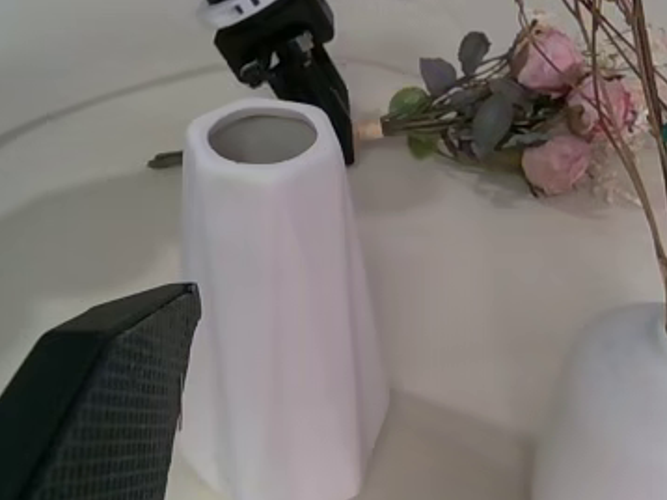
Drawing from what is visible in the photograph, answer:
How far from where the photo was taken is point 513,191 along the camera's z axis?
0.423m

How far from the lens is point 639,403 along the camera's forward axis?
0.192 metres

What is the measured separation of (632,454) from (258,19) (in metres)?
0.283

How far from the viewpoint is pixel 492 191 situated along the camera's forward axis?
1.391ft

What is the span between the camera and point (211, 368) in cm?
22.6

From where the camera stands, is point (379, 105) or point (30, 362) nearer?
point (30, 362)

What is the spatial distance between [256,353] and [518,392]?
148 mm

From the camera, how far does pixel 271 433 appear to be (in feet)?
0.744

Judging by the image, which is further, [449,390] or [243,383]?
[449,390]

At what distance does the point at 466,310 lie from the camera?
0.355 meters

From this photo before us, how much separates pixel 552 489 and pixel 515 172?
233 mm

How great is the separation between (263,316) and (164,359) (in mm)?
112

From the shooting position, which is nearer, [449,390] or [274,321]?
[274,321]

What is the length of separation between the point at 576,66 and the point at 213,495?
0.266 meters

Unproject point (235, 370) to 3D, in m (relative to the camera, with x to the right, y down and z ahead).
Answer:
(-0.028, 0.035, 0.218)

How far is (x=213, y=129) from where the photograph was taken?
7.64 inches

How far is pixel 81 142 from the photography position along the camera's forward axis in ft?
1.541

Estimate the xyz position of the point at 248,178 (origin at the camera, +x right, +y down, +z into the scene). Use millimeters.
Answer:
(-21, -18, 182)

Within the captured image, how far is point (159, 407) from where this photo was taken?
3.46 inches

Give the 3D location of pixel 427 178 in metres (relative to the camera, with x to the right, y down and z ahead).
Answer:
(0.056, -0.043, 0.435)

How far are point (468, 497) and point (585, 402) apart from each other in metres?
0.085

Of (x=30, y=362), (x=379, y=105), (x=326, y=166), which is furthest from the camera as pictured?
(x=379, y=105)

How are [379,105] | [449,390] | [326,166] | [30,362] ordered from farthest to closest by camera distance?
[379,105]
[449,390]
[326,166]
[30,362]
